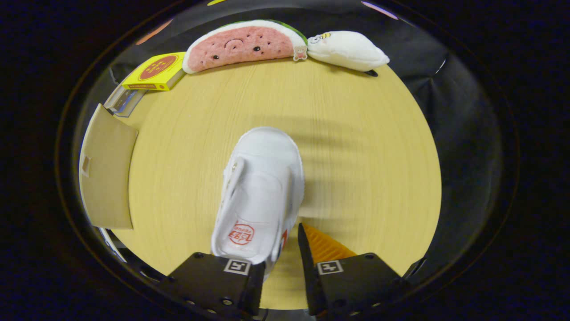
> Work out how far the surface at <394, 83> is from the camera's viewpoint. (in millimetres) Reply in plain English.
From where the picture was taken, the surface at <394, 83> is about 270 millimetres away.
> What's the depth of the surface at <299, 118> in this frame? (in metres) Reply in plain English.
The distance from the camera to the surface at <299, 118> is 0.200 metres.
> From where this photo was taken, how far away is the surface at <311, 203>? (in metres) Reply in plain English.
The range from the camera to the surface at <311, 203> is 0.166 metres.
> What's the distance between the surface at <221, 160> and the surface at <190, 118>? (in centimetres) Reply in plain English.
The surface at <221, 160> and the surface at <190, 118> sit about 11.9 centimetres from each other.
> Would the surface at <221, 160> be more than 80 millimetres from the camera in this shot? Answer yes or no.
Yes.
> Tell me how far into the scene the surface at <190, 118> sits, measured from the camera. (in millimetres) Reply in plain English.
Looking through the camera, the surface at <190, 118> is about 195 millimetres away.
